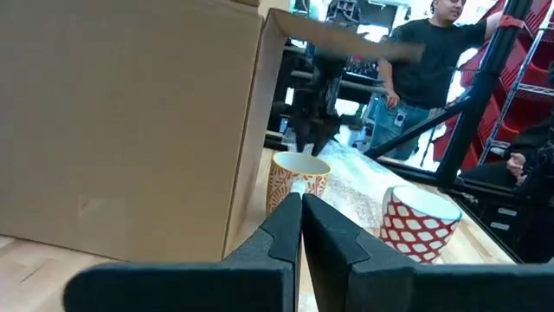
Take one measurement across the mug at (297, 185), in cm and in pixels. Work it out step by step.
Actual span ≈ 7.0 cm
Endpoints: (269, 181), (323, 189)
Span in the image = sqrt((323 - 269)^2 + (189 - 181)^2) = 55 px
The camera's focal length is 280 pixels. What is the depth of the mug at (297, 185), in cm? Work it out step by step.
Depth = focal length * actual span / span in the image = 280 * 7.0 / 55 = 35.6 cm
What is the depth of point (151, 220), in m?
0.25
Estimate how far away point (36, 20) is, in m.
0.20
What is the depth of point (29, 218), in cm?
26.4
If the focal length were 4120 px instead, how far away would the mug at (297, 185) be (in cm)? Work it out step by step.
Depth = focal length * actual span / span in the image = 4120 * 7.0 / 55 = 524.4 cm
